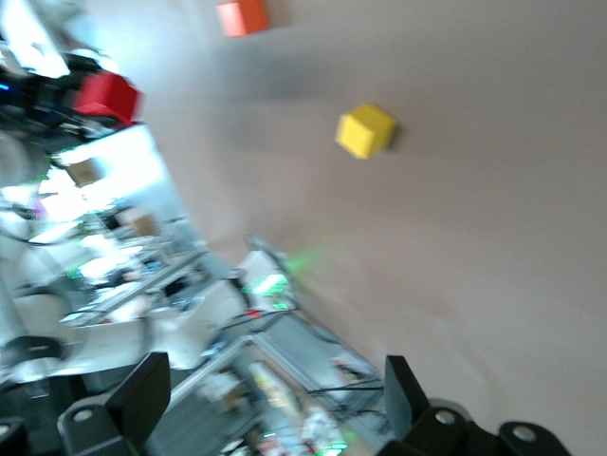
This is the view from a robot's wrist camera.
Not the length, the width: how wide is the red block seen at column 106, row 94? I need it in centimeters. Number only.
7.2

